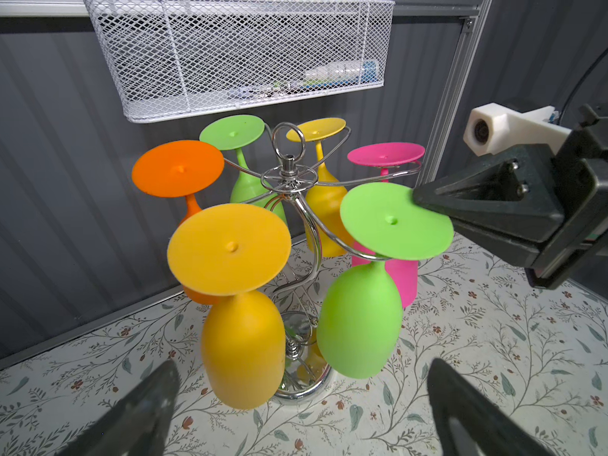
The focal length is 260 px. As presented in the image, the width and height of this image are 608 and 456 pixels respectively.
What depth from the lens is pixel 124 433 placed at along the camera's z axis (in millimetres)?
67

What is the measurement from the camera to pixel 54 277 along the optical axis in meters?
0.442

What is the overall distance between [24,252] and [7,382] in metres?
0.204

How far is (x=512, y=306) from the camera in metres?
0.519

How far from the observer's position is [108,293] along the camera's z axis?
510 millimetres

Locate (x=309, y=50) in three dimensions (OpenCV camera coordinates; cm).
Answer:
(0.8, -25.0, 38.6)

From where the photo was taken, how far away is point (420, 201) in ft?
0.601

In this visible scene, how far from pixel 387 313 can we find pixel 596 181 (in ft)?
0.464

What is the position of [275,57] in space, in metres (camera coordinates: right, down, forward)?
(-0.041, -0.229, 0.368)

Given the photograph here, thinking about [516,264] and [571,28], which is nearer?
[516,264]

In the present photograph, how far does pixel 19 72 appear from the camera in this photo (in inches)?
12.07

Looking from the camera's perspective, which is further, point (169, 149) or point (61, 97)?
point (61, 97)

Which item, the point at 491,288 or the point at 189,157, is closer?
the point at 189,157

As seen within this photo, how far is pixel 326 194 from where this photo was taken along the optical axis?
34.9 centimetres

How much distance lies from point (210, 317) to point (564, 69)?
0.784 metres

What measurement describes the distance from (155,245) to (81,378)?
0.756 ft

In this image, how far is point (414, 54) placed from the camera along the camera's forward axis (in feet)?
1.985
